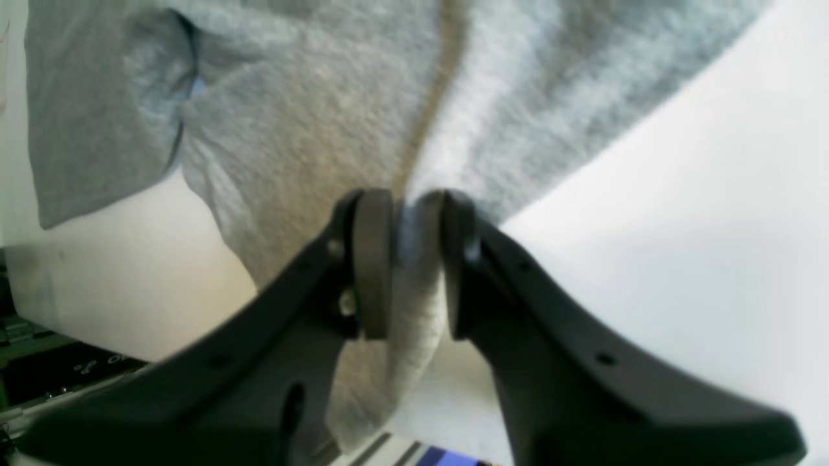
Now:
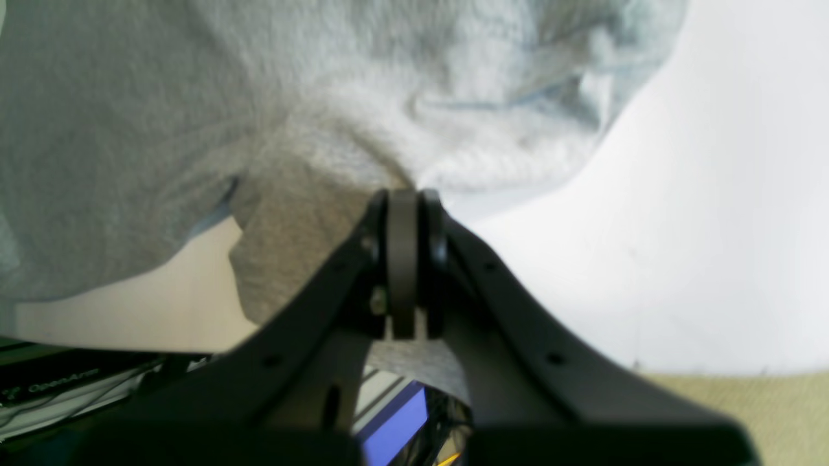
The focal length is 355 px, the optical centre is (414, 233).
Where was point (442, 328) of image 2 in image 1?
on the gripper
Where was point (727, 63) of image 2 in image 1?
out of view
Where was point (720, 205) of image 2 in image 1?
out of view
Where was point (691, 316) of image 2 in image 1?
out of view
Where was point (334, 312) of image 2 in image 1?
on the gripper
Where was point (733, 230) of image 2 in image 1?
out of view
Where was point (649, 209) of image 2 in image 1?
out of view
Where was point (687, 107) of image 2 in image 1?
out of view
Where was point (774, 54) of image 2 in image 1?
out of view
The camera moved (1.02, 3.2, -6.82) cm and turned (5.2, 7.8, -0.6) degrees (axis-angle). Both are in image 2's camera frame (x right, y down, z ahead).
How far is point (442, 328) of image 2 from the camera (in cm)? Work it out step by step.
Match in image 1: it moves with the camera, so can't triangulate
Depth by eye: about 9.8 cm
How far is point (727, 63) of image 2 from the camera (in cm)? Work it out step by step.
Match in image 1: out of view, so can't triangulate
Depth by eye: about 11.8 cm
